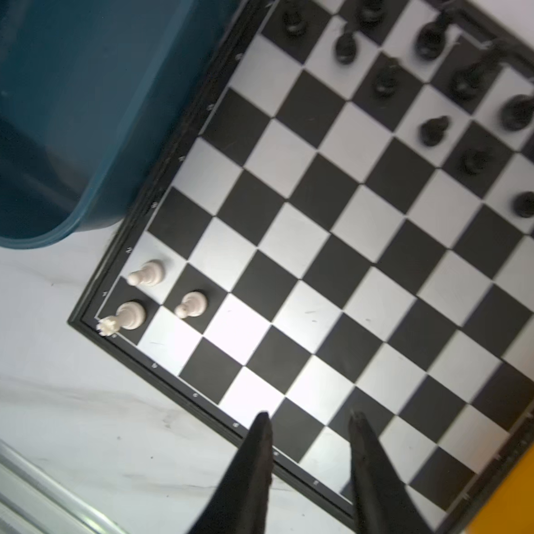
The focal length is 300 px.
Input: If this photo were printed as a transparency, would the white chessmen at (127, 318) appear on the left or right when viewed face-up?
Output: left
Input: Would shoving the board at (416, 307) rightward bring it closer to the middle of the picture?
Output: no
